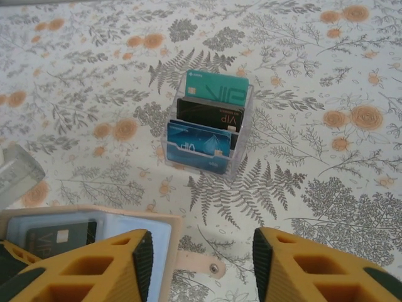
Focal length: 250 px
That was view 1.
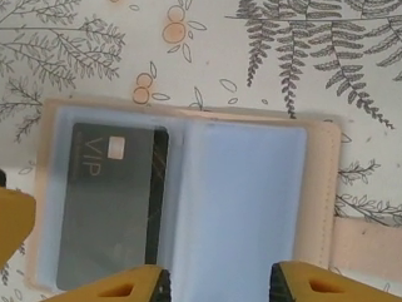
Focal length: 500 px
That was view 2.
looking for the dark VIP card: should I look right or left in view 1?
left
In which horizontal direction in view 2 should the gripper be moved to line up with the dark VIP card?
left
